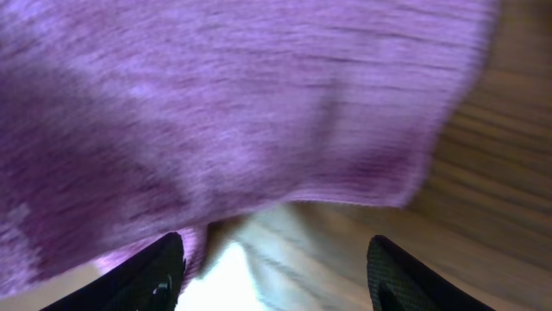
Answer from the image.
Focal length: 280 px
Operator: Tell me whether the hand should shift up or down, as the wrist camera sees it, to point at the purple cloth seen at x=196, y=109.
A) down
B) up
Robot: B)
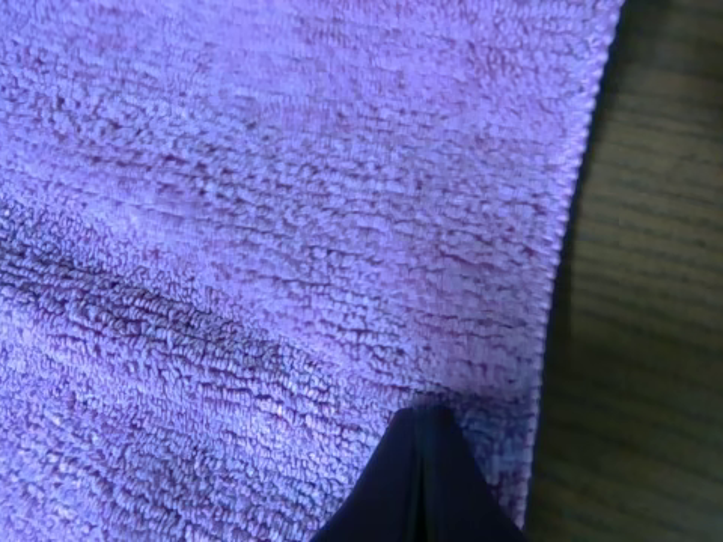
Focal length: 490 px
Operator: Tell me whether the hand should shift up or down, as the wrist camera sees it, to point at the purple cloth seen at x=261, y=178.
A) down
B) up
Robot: B)
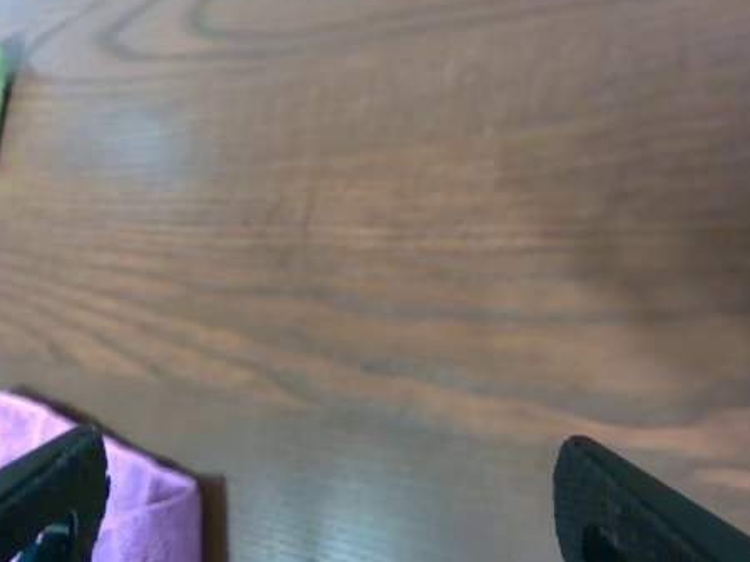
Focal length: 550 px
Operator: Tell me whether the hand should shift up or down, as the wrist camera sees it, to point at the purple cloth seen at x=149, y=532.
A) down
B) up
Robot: A)
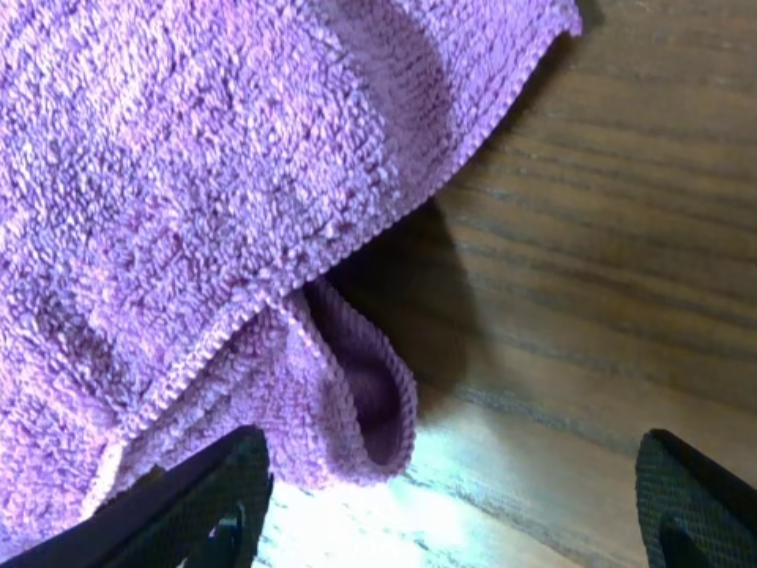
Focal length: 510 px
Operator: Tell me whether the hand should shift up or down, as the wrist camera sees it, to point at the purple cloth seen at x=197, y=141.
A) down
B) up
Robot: B)
